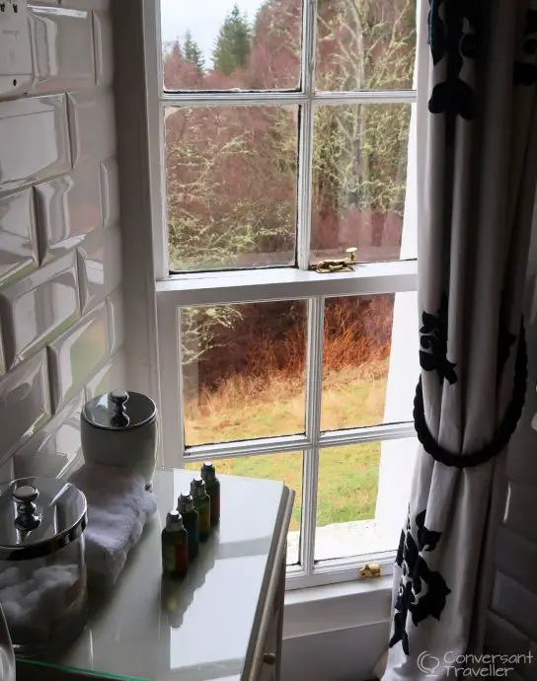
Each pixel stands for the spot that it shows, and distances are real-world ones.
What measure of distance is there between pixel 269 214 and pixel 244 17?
361 mm

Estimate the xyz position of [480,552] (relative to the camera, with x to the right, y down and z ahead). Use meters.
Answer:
(0.41, 0.41, 1.30)

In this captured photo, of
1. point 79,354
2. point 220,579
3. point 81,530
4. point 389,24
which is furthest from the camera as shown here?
point 389,24

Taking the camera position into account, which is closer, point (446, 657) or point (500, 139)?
point (500, 139)

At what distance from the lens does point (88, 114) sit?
40.4 inches

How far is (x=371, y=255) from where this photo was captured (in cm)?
145

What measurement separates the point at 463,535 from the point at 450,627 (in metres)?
0.21

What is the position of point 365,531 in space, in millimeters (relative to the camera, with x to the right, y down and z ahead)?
(239, 469, 1673)

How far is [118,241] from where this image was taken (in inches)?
47.3

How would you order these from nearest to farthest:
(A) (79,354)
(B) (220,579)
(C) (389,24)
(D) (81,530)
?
(D) (81,530) < (B) (220,579) < (A) (79,354) < (C) (389,24)

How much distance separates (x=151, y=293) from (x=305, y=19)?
0.58 m

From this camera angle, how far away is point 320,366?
1457 mm

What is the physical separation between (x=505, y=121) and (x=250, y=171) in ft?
1.58

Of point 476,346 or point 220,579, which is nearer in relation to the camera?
point 220,579

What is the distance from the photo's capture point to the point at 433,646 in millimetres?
1360

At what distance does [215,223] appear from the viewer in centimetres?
134

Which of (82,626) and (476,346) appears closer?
(82,626)

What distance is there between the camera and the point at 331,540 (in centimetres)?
166

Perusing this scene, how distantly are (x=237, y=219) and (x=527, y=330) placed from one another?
609mm

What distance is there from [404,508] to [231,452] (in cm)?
47

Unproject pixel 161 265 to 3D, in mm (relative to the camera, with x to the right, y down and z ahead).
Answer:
(-209, -145, 1329)

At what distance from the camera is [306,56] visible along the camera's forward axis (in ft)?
4.19

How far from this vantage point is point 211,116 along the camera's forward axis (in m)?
1.27
